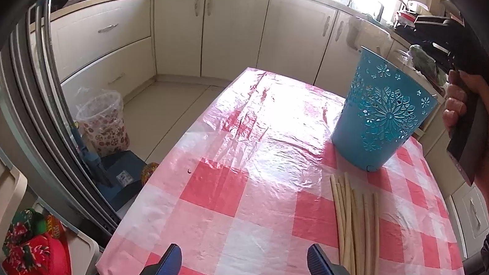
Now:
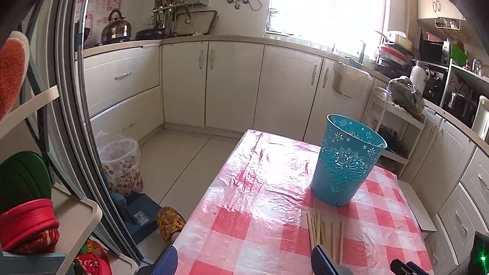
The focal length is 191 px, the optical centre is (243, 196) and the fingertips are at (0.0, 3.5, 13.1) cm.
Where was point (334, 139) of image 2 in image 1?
[376, 75]
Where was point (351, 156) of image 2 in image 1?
[399, 102]
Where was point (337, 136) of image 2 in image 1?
[380, 71]
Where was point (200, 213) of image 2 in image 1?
[166, 171]
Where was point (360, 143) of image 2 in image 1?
[414, 86]
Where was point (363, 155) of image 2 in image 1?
[415, 105]
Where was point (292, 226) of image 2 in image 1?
[309, 195]
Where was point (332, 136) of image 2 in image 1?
[373, 70]
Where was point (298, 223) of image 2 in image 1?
[319, 190]
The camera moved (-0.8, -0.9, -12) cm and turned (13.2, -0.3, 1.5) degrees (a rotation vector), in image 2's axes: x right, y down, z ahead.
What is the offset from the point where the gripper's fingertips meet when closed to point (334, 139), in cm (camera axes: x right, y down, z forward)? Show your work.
In image 1: (376, 75)
Lens distortion: too large to triangulate
Estimated depth: about 28.9 cm
Right of the camera: about 15.7 cm
Down from the camera: about -9.7 cm
From the fingertips = (right, down, depth) - fingertips = (15.7, -9.7, 28.9) - (0.0, 3.5, 13.1) = (15.7, -13.2, 15.8) cm
Between the fingers? no
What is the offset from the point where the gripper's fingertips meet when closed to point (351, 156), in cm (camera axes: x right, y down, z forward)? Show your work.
In image 1: (399, 102)
Lens distortion: too large to triangulate
Estimated depth: about 27.9 cm
Right of the camera: about 18.2 cm
Down from the camera: about -6.7 cm
From the fingertips = (right, down, depth) - fingertips = (18.2, -6.7, 27.9) - (0.0, 3.5, 13.1) = (18.2, -10.2, 14.8) cm
Between the fingers? no
